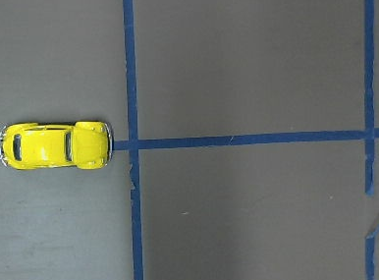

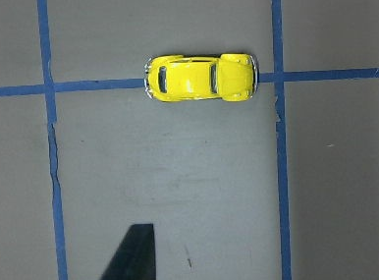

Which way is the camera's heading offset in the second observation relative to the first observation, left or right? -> left
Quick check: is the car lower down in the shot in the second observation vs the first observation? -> no
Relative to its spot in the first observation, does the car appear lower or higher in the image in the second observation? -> higher
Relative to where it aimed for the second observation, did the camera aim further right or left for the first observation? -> right
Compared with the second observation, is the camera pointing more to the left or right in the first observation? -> right
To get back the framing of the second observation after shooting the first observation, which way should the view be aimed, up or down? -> down
